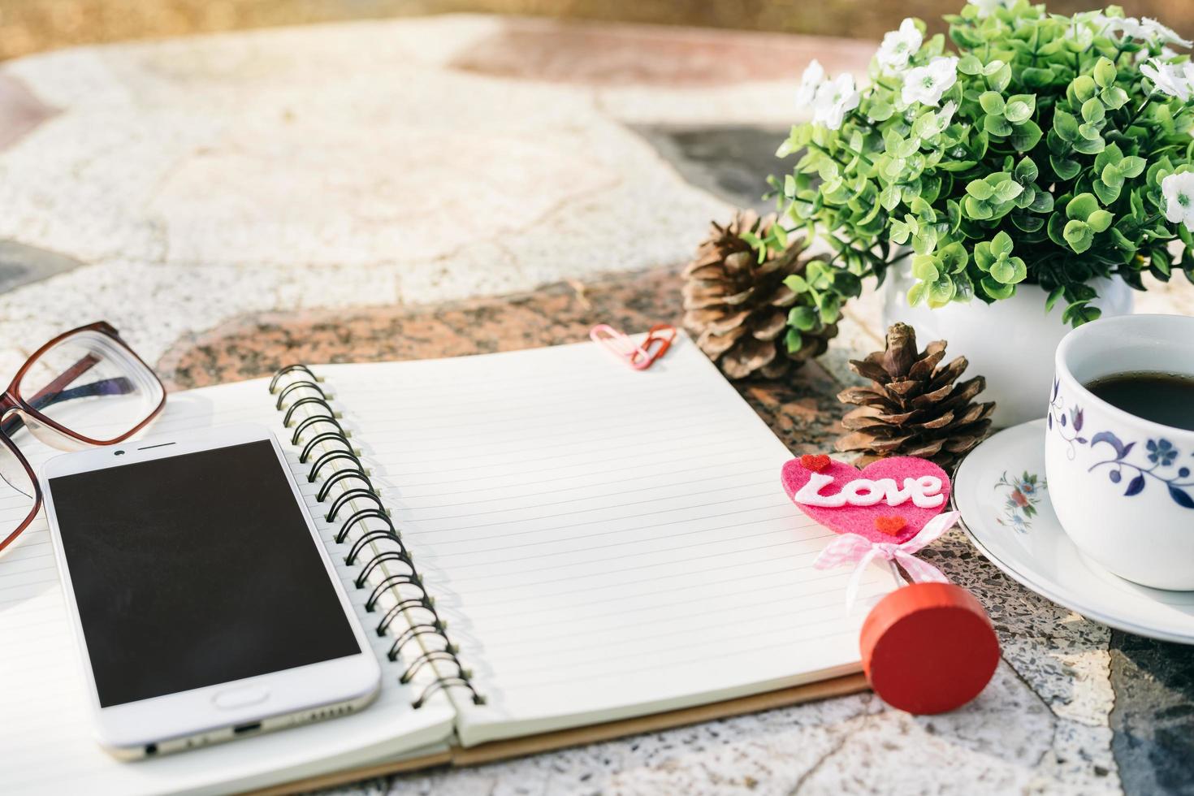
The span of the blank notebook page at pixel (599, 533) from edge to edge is 5.5 in.
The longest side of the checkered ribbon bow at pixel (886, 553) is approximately 1.8 in.
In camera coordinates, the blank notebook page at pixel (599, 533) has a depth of 20.6 in.
